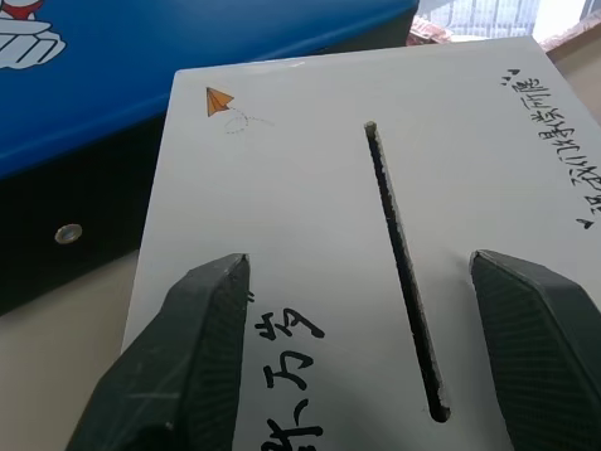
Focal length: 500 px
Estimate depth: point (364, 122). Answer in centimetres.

Close to 14.4 centimetres.

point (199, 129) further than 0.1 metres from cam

yep

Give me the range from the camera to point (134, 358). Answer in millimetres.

Roughly 67 millimetres from the viewpoint.

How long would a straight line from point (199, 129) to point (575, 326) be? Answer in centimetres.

I get 10.9 centimetres.

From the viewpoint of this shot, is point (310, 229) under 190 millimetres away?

yep

